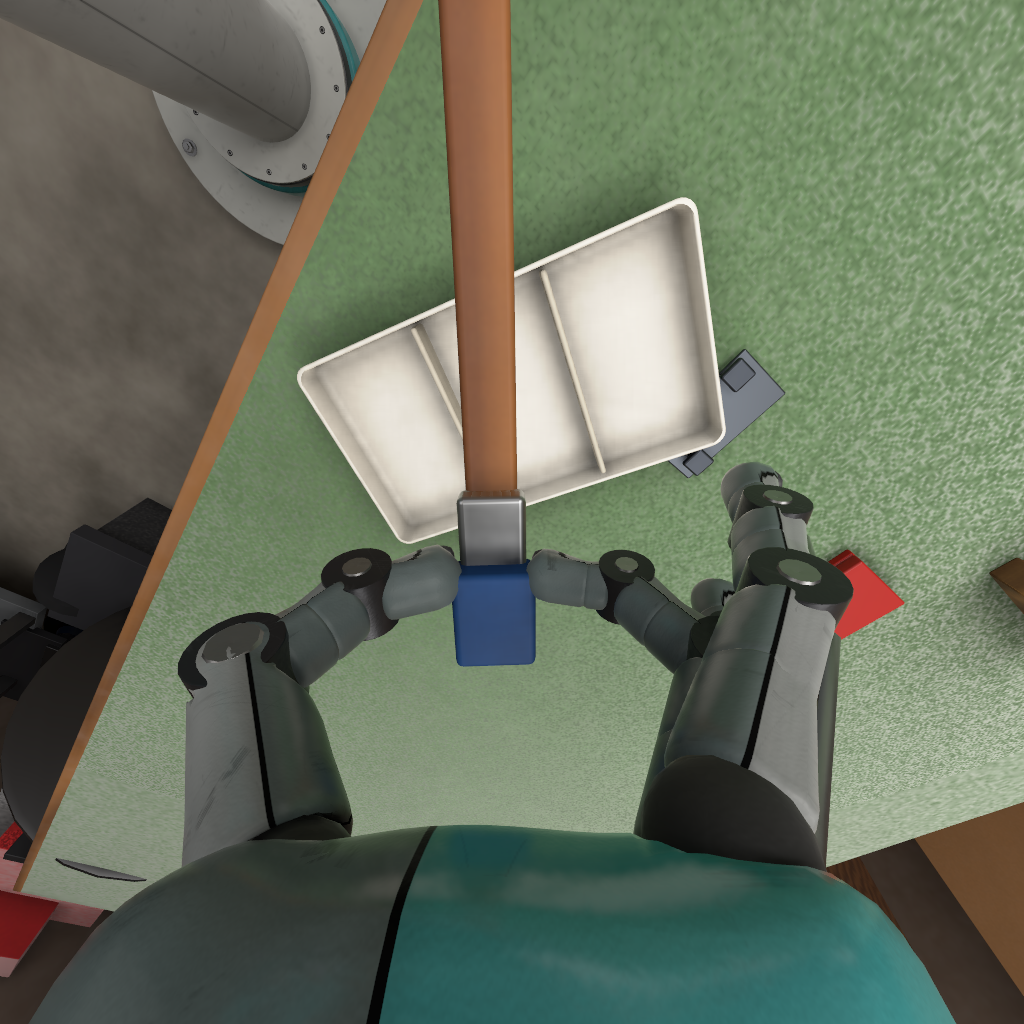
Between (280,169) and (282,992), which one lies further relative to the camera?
(280,169)

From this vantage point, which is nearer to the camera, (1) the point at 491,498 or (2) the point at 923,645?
(1) the point at 491,498

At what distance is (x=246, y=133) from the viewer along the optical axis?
25.92 inches

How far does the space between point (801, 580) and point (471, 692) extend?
0.481 meters

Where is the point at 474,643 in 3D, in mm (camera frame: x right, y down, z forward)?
(-10, 35, 110)

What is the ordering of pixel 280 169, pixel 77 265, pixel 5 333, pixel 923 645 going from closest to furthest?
1. pixel 923 645
2. pixel 280 169
3. pixel 77 265
4. pixel 5 333

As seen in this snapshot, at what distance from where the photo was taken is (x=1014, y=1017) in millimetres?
1333

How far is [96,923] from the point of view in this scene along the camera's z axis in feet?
3.886

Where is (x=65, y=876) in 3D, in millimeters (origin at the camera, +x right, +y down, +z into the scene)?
(-867, 708, 796)

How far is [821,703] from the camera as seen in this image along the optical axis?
5.4cm

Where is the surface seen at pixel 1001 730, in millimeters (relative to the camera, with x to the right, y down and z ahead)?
(622, 278, 521)

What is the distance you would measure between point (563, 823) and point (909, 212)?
0.816 m

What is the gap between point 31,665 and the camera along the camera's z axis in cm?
123.8

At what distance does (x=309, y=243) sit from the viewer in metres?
0.257

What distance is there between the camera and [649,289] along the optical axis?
264 mm

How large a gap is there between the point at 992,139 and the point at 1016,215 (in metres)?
0.049

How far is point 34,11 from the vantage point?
0.339m

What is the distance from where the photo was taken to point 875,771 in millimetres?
574

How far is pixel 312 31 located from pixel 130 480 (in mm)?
1183

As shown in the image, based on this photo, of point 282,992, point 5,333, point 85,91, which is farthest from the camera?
point 5,333

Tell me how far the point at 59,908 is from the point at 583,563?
1841 millimetres

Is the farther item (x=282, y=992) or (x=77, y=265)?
(x=77, y=265)

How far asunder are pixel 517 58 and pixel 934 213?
0.259 metres
